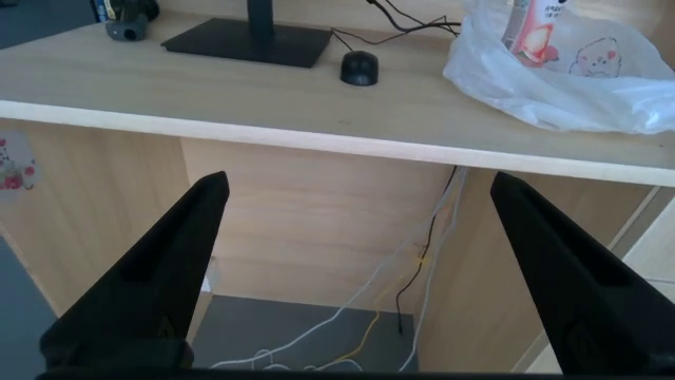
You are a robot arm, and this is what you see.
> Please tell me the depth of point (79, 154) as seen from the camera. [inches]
21.9 in, roughly.
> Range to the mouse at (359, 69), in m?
Around 0.433 m.
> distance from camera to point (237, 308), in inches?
Roughly 46.9 in.
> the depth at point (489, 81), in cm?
Approximately 39.3 cm.
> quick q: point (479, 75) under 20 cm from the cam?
Nope
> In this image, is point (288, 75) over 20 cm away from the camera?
Yep
